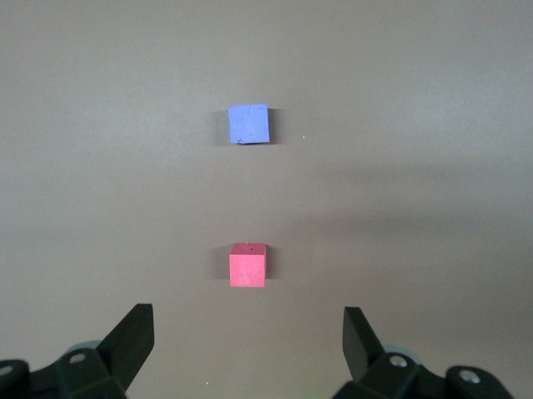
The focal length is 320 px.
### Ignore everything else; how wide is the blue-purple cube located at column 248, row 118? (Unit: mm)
59 mm

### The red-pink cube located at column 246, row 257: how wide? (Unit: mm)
60 mm

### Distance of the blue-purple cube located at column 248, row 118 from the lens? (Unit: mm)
505 mm

